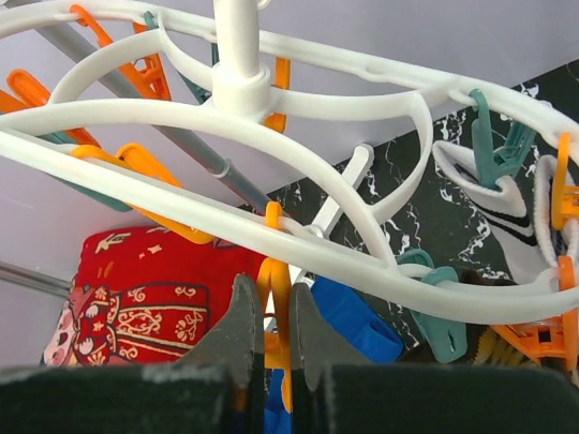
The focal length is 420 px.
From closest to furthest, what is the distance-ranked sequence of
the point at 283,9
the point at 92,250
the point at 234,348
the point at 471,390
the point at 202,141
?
the point at 471,390 → the point at 234,348 → the point at 202,141 → the point at 283,9 → the point at 92,250

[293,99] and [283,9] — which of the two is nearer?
[293,99]

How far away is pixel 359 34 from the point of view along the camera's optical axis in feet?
1.744

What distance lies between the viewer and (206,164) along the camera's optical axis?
0.470m

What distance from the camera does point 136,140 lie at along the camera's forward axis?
631 mm

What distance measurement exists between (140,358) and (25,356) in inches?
17.88

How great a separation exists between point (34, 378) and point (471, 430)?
0.112 feet

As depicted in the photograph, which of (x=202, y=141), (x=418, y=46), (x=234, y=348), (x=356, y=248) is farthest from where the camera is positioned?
(x=356, y=248)

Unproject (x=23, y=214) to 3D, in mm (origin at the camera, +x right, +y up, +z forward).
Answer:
(-480, 4, 745)

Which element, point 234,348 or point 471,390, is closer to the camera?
point 471,390

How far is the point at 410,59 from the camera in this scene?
0.575 metres

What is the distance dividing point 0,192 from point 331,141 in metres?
0.552

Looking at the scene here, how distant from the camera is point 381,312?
589 mm

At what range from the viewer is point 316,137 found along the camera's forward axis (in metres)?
0.680

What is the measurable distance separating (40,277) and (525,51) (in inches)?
40.51

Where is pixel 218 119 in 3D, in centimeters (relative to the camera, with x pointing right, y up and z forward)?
(-3.1, 4.2, 18.2)

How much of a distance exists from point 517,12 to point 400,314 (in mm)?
414

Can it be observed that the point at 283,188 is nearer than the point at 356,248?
No

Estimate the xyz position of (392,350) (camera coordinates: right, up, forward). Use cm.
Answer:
(13.5, -17.5, 54.0)

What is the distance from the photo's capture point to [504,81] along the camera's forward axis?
629 mm

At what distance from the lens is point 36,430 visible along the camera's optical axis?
30 mm

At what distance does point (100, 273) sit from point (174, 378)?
711 mm

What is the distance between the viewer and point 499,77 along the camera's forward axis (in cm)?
62.2
